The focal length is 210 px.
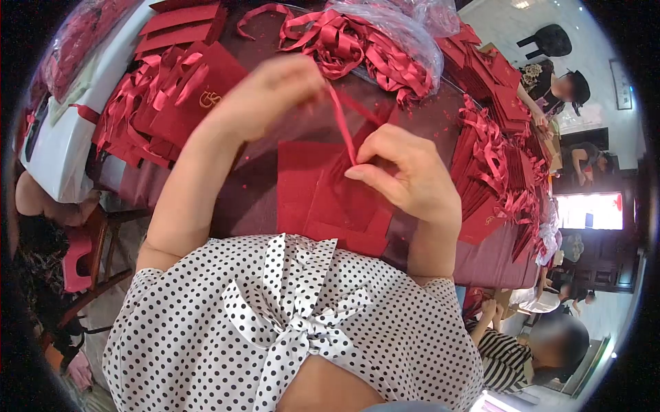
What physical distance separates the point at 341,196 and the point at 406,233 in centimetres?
15.7

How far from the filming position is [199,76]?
0.568ft

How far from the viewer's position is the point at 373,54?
32.0 centimetres

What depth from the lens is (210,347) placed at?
11.6 cm

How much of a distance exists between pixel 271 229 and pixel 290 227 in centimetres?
2.8

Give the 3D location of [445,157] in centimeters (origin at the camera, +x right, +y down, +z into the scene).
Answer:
(26.8, -10.9, 42.5)

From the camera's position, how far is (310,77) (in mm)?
175

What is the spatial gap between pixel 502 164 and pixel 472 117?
0.13 m

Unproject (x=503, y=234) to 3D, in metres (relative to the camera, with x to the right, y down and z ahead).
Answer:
(0.597, 0.100, 0.535)

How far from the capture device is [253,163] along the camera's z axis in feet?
0.95

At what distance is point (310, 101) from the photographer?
19.6cm

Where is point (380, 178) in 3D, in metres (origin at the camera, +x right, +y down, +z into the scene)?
(0.048, -0.026, 0.195)

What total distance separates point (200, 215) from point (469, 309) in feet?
3.62

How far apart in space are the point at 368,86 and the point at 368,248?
0.999 feet

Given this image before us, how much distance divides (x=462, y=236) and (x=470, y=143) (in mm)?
218

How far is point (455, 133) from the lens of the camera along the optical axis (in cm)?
44.5

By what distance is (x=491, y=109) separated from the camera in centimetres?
50.4

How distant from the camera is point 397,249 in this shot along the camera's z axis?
37.5 cm
